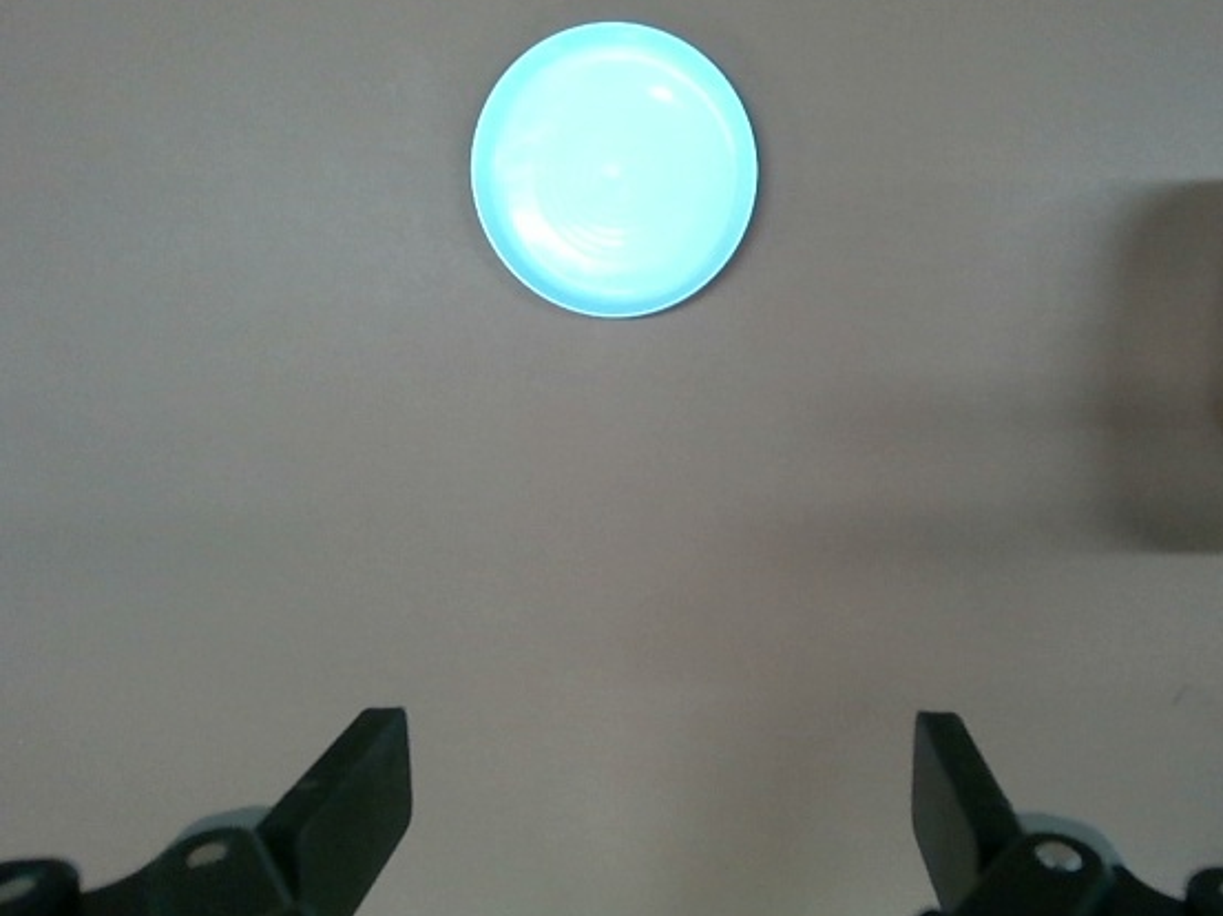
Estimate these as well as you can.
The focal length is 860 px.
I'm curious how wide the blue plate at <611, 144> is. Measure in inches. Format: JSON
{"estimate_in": 7.3}
